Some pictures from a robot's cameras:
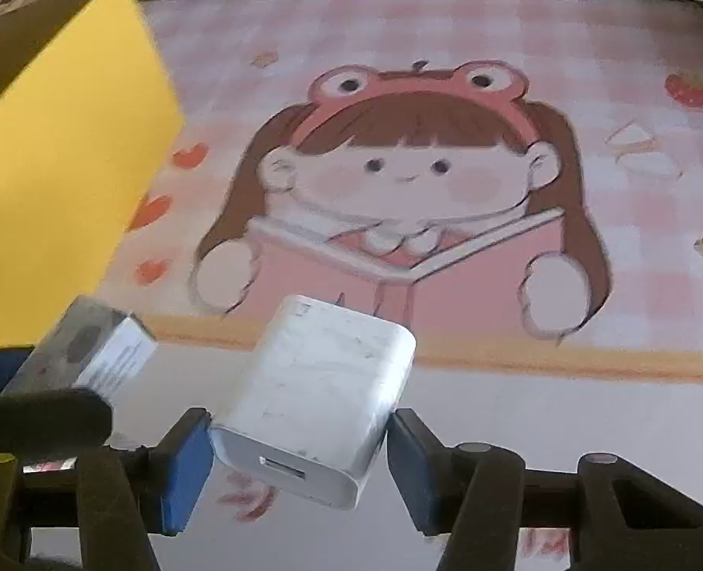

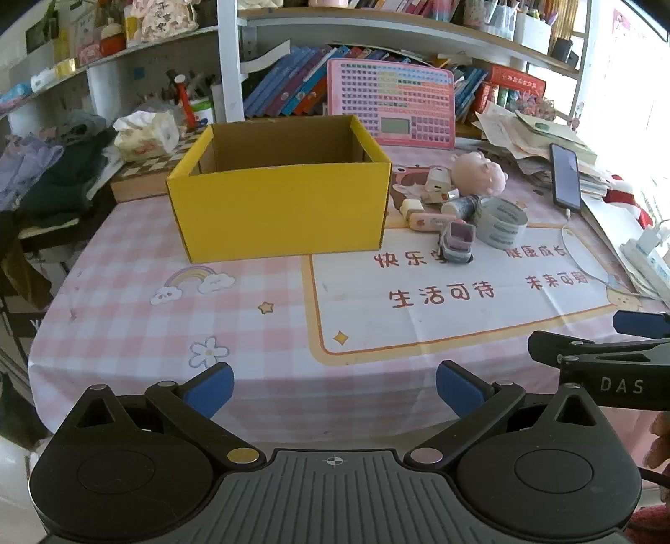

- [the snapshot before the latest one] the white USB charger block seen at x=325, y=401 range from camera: 5.4 inches.
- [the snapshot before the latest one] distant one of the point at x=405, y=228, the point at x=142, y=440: The point at x=405, y=228.
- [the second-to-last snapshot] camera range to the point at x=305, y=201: 12.4 inches.
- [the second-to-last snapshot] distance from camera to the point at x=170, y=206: 12.9 inches.
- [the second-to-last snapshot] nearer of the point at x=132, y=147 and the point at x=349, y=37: The point at x=132, y=147.
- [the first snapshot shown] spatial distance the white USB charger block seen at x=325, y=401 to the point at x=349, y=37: 13.7 inches.
